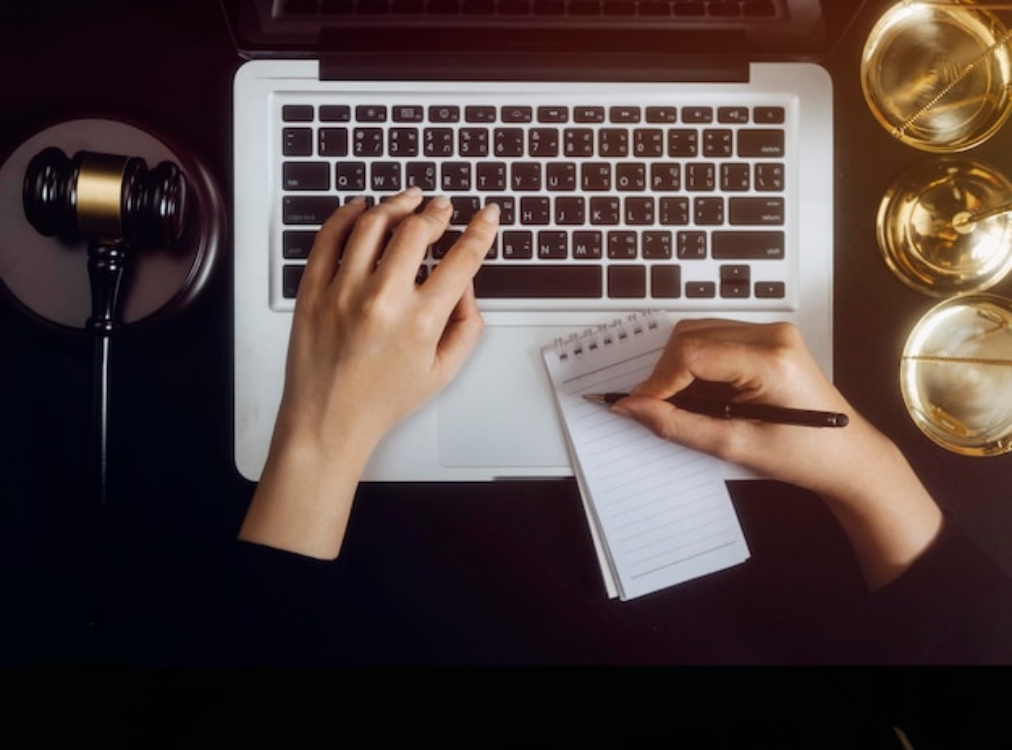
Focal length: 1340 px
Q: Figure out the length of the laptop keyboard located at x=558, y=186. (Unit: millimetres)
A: 274mm
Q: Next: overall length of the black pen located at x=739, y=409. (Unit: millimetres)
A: 139mm
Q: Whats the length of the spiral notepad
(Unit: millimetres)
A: 146mm
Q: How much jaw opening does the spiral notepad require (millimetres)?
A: 71mm
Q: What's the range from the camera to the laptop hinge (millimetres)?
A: 717mm
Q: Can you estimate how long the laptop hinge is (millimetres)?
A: 228mm
